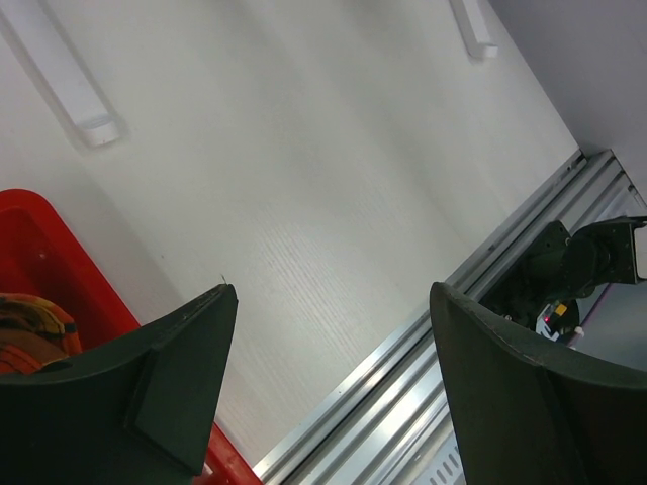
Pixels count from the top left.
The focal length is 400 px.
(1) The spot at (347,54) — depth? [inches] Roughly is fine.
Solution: The depth is 19 inches.
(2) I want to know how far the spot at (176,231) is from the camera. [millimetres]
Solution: That's 359 millimetres.
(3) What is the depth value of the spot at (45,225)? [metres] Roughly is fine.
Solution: Approximately 0.25 metres.
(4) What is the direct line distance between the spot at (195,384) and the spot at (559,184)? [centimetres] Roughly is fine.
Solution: About 65 centimetres.
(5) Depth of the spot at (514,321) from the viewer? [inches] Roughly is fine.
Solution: About 19 inches from the camera.
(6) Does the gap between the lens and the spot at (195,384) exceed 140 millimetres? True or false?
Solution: False.
